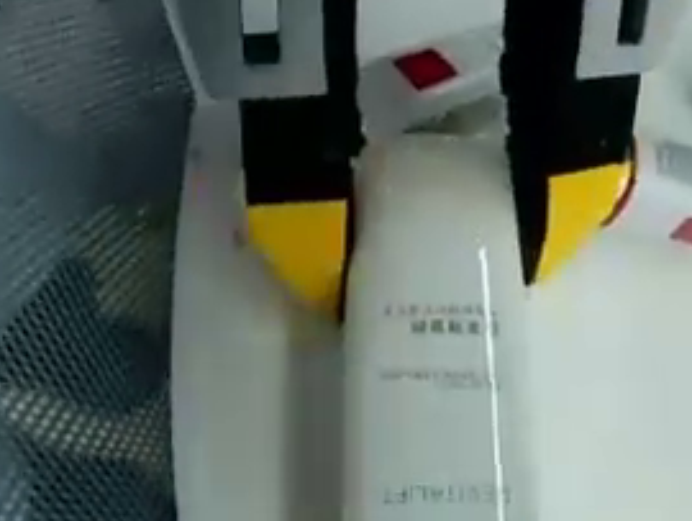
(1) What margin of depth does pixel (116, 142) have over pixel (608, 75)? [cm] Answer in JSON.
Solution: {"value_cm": 8.5}
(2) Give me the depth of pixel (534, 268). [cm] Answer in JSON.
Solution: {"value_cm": 12.9}
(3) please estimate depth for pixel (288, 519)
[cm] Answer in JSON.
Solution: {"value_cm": 12.2}
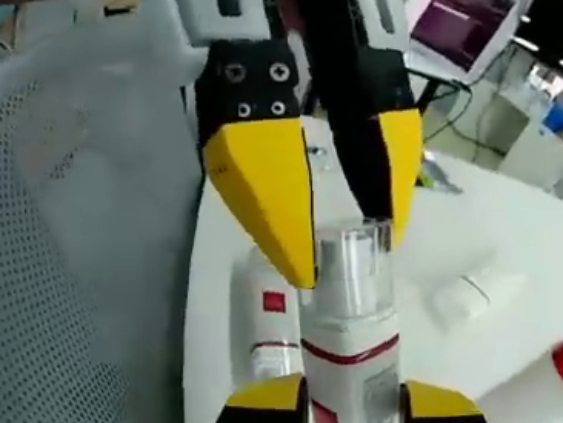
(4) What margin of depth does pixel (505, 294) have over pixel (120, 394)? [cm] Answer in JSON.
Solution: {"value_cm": 12.8}
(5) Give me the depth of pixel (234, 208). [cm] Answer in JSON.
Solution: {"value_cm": 8.4}
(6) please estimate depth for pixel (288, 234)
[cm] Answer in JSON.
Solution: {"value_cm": 8.2}
